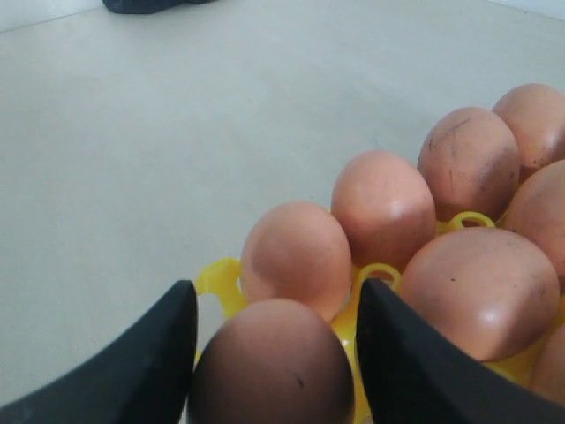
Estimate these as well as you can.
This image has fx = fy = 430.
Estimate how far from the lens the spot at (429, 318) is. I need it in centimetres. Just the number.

13.8

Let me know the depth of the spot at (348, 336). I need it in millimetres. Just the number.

156

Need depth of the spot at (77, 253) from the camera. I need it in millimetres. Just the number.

260

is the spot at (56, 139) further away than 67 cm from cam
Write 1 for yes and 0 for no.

0

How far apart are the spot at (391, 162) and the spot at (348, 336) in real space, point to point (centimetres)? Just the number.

7.1

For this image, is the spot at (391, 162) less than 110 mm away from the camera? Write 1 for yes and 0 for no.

0

